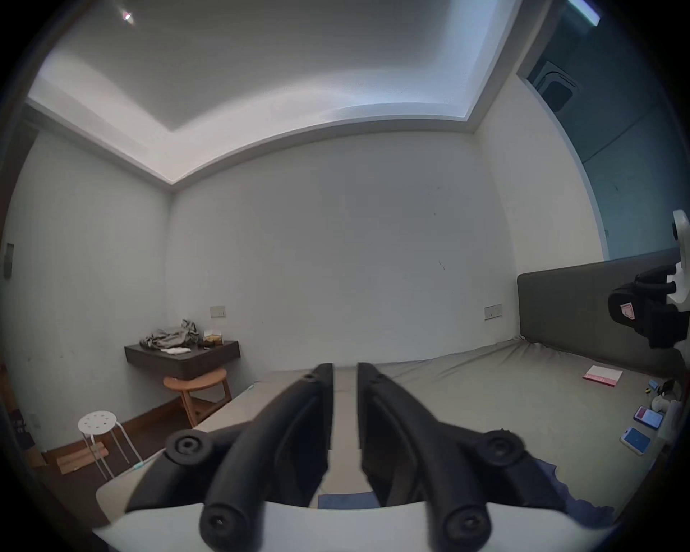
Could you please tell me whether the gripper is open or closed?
The gripper is slightly open, with a narrow gap between its fingertips.
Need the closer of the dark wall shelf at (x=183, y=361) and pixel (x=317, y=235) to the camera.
The dark wall shelf at (x=183, y=361).
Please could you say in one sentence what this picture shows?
The picture shows a black gripper in front of a large covered, bed-like surface in a pale-walled room with a dark wall shelf and two stools on the left.
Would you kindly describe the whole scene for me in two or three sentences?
A wide-angle view shows a plain room with pale walls, a recessed ceiling with a lit border, and a large bed-like surface with a grey-green cover and a dark headboard on the right. On the left, a dark wall-mounted shelf holds some crumpled fabric and other items, with a wooden stool beneath it and a white stool nearby. Black gripper fingers are in the foreground, and a few small objects lie on the right side of the covered surface.
